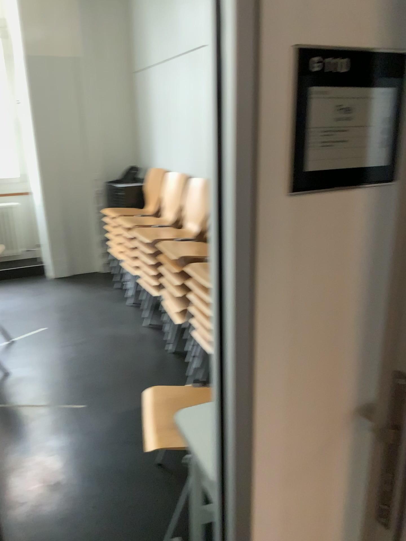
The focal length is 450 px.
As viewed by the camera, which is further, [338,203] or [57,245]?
[57,245]

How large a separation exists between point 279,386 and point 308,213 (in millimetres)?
320

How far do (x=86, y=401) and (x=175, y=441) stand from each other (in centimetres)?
105

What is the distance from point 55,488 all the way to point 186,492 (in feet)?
2.04

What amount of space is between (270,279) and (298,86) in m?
0.30

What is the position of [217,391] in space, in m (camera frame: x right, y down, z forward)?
(0.05, 0.37, 1.32)

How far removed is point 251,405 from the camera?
0.81 meters

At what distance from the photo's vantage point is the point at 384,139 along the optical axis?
750 millimetres

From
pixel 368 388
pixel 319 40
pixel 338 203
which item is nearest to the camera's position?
pixel 319 40

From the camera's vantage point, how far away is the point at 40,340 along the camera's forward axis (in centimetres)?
241

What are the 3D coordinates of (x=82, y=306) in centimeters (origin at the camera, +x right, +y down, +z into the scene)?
(-61, 21, 231)

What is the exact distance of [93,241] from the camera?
233 centimetres

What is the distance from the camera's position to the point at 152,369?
8.77ft

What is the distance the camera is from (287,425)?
2.82ft

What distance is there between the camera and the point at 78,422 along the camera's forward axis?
2574mm

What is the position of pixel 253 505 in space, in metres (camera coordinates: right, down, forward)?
(0.10, 0.46, 0.86)

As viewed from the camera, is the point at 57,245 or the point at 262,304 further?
the point at 57,245

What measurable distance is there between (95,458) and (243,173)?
2069 mm

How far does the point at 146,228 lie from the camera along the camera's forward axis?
2277 mm

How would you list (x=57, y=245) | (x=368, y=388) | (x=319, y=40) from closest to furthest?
1. (x=319, y=40)
2. (x=368, y=388)
3. (x=57, y=245)

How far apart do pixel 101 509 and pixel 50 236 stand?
1252 mm

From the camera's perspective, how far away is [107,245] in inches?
91.6

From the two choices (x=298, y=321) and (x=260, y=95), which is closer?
(x=260, y=95)
